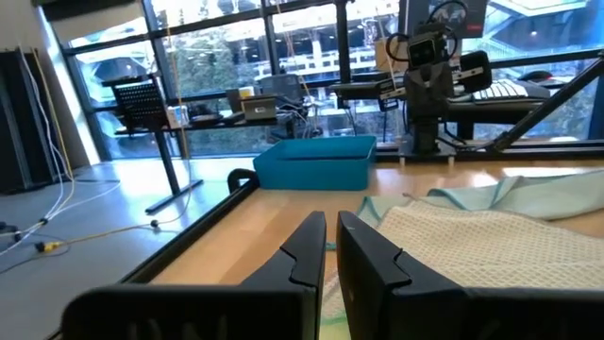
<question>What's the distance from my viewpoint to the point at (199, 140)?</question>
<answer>381 cm</answer>
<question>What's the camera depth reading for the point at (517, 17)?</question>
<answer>265 cm</answer>
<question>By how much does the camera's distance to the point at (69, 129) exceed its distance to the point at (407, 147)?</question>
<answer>347 cm</answer>
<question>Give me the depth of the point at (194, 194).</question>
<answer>309 cm</answer>
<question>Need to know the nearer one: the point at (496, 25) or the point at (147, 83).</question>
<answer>the point at (147, 83)</answer>
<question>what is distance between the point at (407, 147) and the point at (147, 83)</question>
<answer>210 cm</answer>
